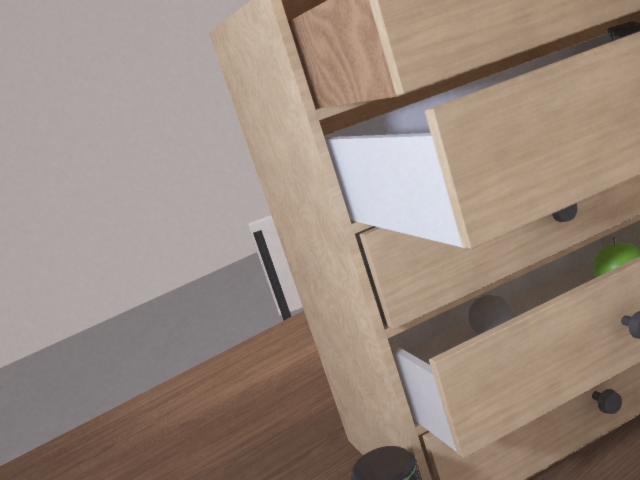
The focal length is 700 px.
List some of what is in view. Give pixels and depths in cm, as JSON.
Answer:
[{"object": "ball", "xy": [489, 313], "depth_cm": 83.1}]

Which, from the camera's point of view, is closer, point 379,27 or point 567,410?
point 379,27

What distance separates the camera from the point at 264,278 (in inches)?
185.92

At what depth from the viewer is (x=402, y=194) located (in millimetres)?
561

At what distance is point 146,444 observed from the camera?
1.18 m

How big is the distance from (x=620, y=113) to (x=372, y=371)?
0.38 meters

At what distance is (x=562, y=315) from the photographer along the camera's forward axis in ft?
2.20

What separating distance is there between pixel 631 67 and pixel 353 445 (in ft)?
2.10

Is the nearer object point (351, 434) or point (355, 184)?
point (355, 184)

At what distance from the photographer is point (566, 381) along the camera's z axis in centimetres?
68.1

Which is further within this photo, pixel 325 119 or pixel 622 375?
pixel 325 119

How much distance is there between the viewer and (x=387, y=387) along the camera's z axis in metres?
0.73

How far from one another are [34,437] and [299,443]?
8.949 ft

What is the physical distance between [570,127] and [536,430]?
39.8cm

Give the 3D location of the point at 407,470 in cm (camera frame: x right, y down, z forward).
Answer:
(8.3, 22.0, 66.8)

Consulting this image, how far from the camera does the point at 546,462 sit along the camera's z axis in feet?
2.56

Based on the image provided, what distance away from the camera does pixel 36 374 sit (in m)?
4.26

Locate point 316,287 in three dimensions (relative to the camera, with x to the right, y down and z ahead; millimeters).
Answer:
(-4, 57, 839)
